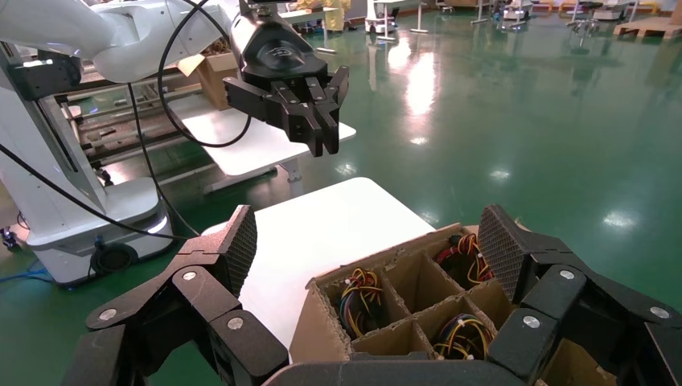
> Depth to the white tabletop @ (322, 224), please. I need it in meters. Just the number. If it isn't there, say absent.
1.03
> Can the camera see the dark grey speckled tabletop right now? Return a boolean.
false
